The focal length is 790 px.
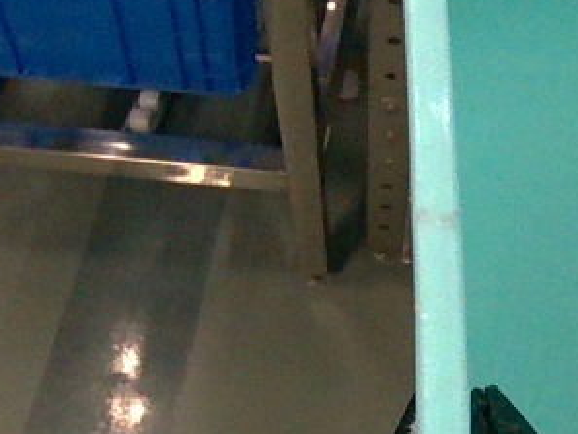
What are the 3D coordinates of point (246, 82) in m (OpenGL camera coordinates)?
(-0.051, 0.163, -0.976)

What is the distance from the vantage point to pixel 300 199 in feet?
3.273

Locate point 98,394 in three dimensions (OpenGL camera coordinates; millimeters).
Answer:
(-237, -223, -1023)

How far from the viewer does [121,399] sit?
1.035m

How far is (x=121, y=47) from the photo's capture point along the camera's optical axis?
3.229ft

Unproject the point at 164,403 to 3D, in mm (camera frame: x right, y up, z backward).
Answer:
(-153, -233, -1003)

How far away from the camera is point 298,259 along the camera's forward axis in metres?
1.125

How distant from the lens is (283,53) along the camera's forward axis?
79.7cm

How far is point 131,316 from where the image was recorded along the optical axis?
42.71 inches

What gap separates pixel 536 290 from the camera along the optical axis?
155 mm

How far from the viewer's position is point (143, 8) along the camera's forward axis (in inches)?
36.53

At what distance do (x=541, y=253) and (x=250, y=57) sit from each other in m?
0.829

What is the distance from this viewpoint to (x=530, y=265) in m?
0.157
